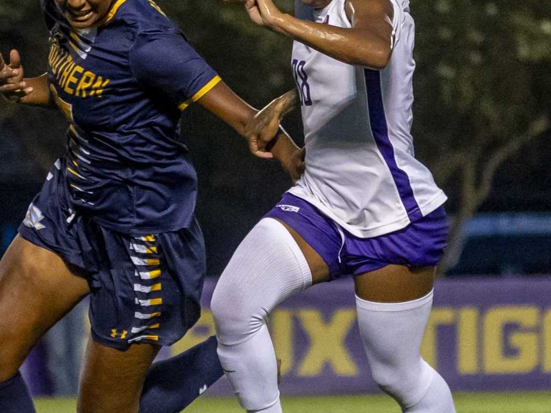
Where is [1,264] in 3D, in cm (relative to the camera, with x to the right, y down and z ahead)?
(-93, 20, 1537)

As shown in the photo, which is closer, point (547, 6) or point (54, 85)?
point (54, 85)

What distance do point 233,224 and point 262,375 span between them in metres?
61.7

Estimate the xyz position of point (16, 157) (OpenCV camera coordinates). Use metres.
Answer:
(-4.52, -0.85, 78.48)

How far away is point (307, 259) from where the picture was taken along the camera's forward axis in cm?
1524

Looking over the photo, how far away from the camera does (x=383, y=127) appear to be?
50.5 feet

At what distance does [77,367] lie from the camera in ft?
128

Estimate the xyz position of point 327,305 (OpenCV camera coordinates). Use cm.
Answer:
(46, 88, 4008)

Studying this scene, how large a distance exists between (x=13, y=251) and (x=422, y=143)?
50974 mm

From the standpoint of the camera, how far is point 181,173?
1535 cm

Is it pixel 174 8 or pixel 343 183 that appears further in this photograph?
pixel 174 8

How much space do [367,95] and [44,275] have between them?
4.16 feet

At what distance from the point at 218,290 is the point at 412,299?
0.66 metres

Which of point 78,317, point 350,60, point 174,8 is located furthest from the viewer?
point 174,8

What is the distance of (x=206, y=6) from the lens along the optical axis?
56.8 metres

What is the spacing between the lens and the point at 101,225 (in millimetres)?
15093

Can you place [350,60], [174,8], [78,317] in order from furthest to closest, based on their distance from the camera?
1. [174,8]
2. [78,317]
3. [350,60]

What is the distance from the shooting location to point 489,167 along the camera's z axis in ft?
230

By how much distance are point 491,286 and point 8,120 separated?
90.2ft

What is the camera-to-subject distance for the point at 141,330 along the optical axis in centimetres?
1514

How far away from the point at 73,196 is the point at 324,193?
0.87 meters

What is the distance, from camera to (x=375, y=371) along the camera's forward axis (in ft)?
49.6

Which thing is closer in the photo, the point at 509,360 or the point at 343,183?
the point at 343,183
